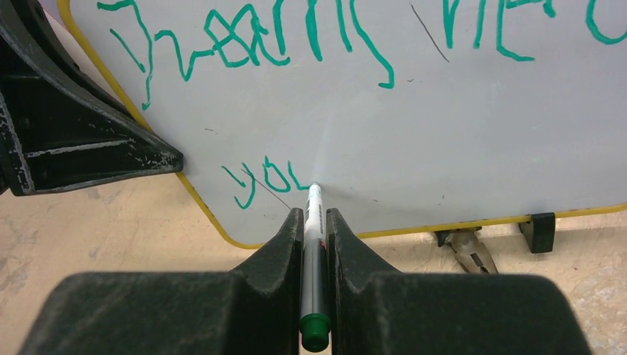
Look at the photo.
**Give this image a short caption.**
Gripper writing in green on a whiteboard

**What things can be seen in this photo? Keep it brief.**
Marker, whiteboard with writing, black gripper parts, tan surface

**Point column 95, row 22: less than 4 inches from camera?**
no

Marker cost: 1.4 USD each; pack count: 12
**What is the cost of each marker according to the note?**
Each marker costs 1.4 USD.

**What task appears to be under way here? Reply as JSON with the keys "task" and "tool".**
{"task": "writing on a whiteboard", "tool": "green marker"}

